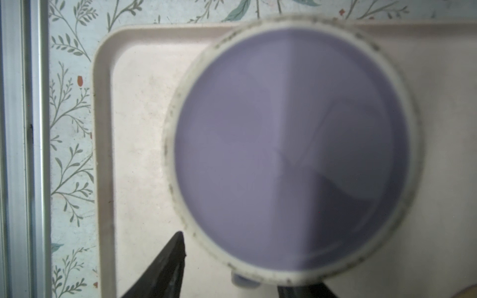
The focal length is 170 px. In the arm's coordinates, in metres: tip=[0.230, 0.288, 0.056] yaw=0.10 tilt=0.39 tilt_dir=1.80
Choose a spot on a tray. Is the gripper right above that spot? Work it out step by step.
Tray: at (424, 264)
Where the gripper would land: (234, 209)
Offset right in the image ≈ 0.144 m
Offset up in the image ≈ -0.034 m
Image right, in the arm's axes = (cos(yaw), sin(yaw)) = (cos(0.10), sin(0.10)) = (0.995, 0.100)
Image up, in the arm's axes = (-sin(yaw), cos(yaw)) = (-0.100, 0.995)
Move = offset right · image right + offset up · image up = 0.144 · (0.995, 0.100) + (-0.034) · (-0.100, 0.995) = (0.147, -0.019) m
New position = tip + move = (0.230, 0.288) + (0.147, -0.019) = (0.377, 0.269) m
Distance to move = √(0.147² + (-0.019)²) = 0.148 m
Lined up (within 0.02 m)? 0.148 ≥ 0.02, so no
